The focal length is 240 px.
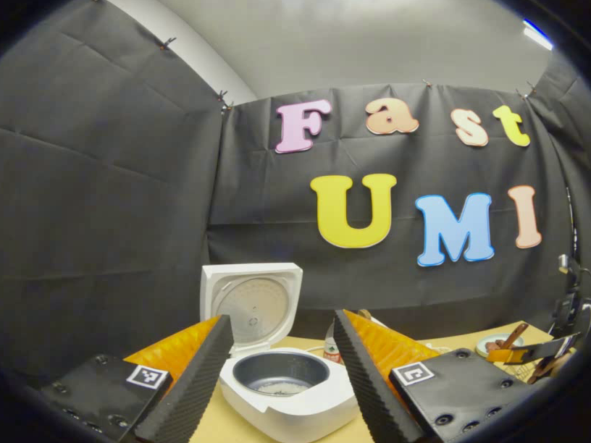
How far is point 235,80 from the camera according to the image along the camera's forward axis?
2.538m

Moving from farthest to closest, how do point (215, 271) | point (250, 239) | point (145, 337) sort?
1. point (250, 239)
2. point (145, 337)
3. point (215, 271)

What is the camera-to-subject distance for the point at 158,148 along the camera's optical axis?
2.646ft

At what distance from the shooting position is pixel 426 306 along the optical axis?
762mm

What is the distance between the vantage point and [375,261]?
2.876 feet

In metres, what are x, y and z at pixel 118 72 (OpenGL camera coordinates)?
(-0.643, 0.622, -0.479)

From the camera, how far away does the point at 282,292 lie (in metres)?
0.564

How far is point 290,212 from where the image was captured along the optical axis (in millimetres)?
1025

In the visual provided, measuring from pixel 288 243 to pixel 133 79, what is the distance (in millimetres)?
1046

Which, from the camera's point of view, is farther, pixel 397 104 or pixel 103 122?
pixel 397 104

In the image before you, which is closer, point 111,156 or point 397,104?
point 111,156

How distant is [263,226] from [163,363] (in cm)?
98.0

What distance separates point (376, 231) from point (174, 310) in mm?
945

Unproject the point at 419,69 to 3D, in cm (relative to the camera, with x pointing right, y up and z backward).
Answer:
(143.3, 190.0, -177.4)

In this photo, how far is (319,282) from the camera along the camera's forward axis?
0.931m

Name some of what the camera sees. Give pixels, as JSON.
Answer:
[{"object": "open rice cooker", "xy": [288, 393]}]

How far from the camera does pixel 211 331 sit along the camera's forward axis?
0.117 metres

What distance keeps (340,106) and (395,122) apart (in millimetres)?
313
